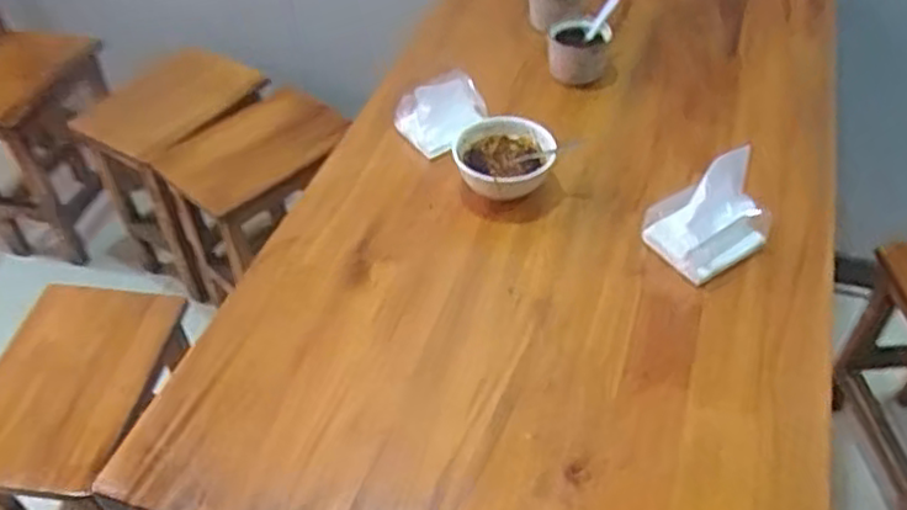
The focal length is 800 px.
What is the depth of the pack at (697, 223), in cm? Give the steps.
Edge pixels: (641, 233), (750, 152)
Real span ≈ 14.4 cm
Apparent span = √((750 − 641)² + (233 − 152)²) = 136 px
Depth = focal length × real span ÷ apparent span = 800 × 14.4 ÷ 136 = 84.7 cm
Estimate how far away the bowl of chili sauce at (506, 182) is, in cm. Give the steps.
Edge pixels: (451, 154), (557, 154)
Real span ≈ 12.2 cm
Apparent span = 557 − 451 = 106 px
Depth = focal length × real span ÷ apparent span = 800 × 12.2 ÷ 106 = 92.1 cm
